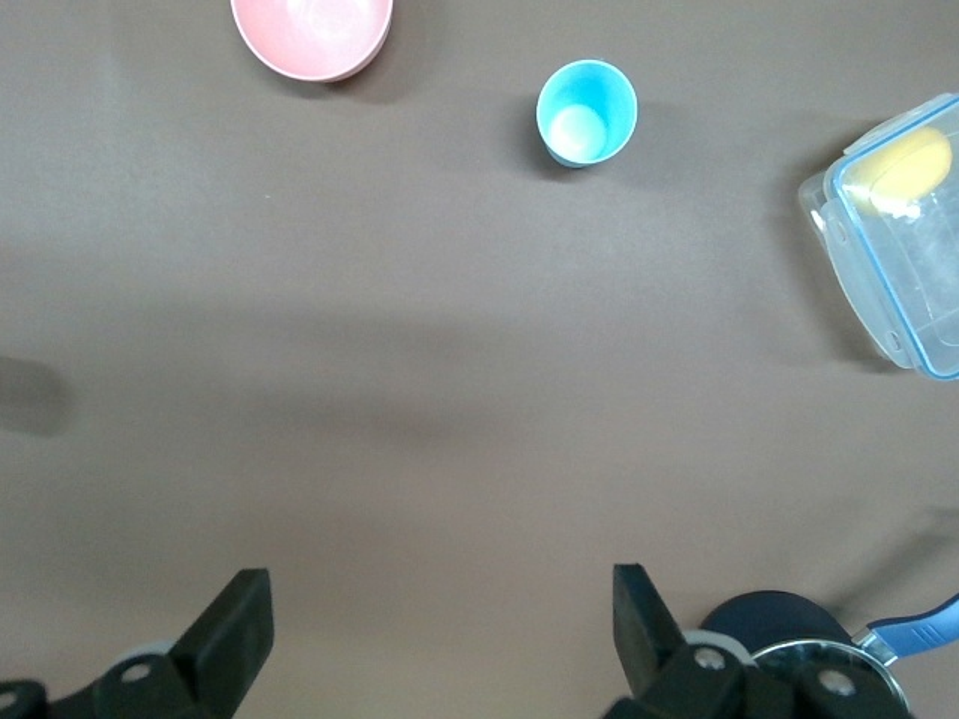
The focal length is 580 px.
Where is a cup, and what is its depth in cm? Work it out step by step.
Position in the image: (588, 108)
Opposite edges: (542, 134), (633, 89)
Apparent size = √((633 - 542)² + (134 - 89)²) = 102 px
True size ≈ 8.4 cm
Depth = focal length · true size / apparent size = 580 · 8.4 / 102 = 47.8 cm
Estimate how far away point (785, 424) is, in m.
0.550
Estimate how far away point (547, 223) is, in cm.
53.5
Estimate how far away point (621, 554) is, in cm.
58.1
